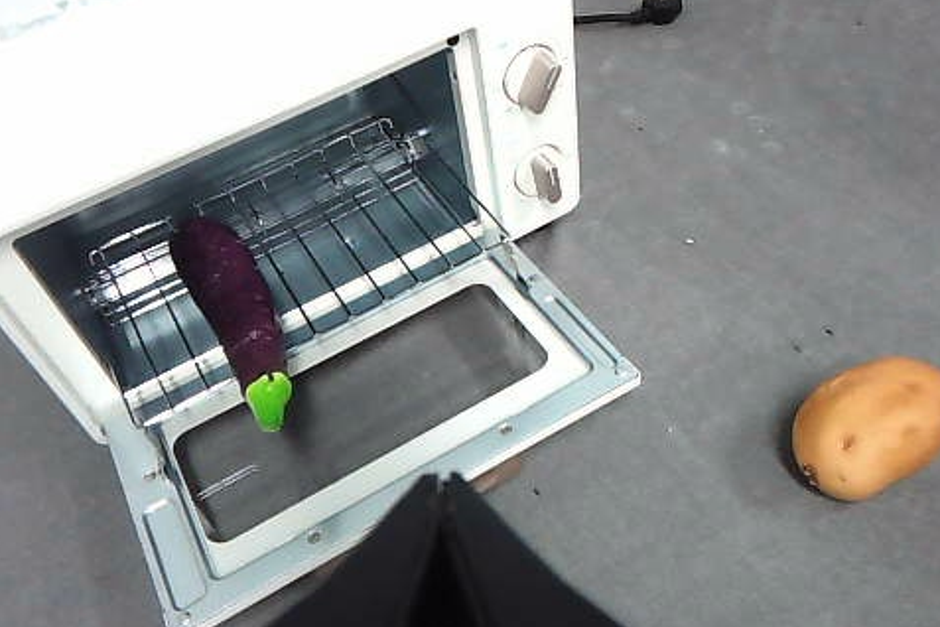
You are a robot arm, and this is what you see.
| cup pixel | Not in this picture. |
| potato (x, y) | [877, 428] |
